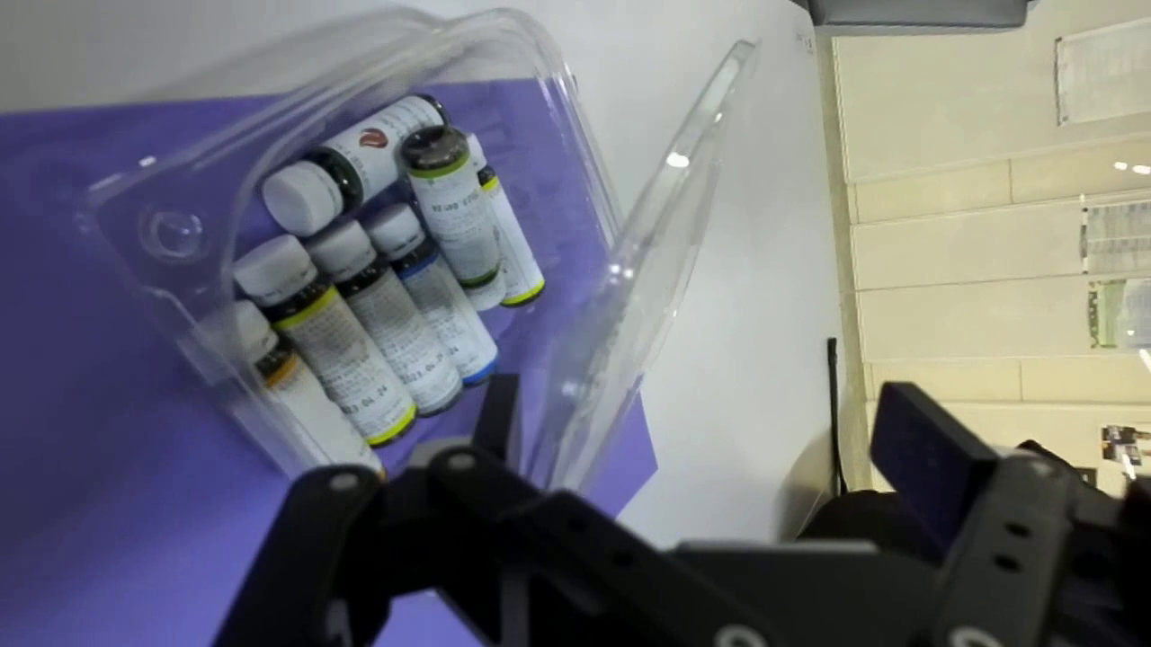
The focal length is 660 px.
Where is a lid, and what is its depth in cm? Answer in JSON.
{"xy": [301, 190], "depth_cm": 20.8}
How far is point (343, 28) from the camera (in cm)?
25.4
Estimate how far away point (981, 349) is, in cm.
389.0
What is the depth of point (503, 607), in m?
0.098
